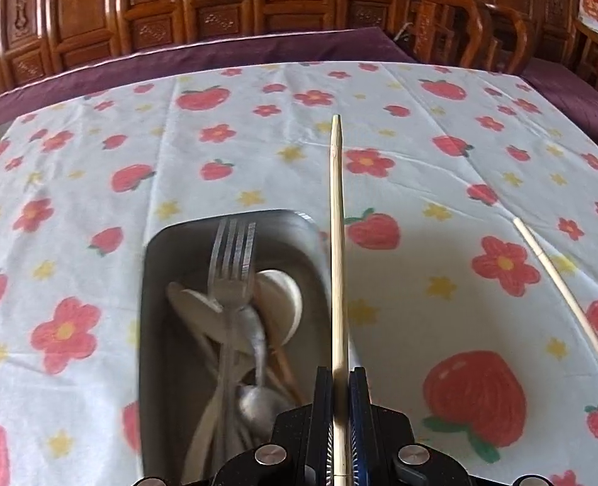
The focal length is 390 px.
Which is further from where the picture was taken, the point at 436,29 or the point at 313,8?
the point at 313,8

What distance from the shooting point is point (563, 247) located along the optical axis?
332mm

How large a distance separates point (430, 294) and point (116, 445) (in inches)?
10.15

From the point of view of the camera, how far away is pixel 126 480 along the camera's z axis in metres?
0.193

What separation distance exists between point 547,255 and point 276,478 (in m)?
0.354

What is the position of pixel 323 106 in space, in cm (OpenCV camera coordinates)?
(3.0, -18.8, 50.7)

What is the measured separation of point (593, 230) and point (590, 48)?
1314 mm

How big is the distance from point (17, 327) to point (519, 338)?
422 mm

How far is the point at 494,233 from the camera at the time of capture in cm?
34.2

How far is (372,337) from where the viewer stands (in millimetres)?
266

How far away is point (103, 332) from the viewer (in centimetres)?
26.7

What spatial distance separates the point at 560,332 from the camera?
263mm

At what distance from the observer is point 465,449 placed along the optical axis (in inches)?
8.08

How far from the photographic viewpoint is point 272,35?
1.088m

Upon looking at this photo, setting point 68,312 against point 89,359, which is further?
point 68,312

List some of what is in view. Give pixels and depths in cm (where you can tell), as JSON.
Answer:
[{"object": "grey metal utensil box", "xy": [148, 288], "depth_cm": 24.2}, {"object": "pale wooden chopstick", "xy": [337, 259]}, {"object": "table", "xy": [468, 136], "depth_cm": 47.0}, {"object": "fork", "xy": [231, 265], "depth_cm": 24.6}]

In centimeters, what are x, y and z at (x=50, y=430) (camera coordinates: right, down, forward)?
(-18.2, 12.5, 21.0)

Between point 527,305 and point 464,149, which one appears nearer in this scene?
point 527,305
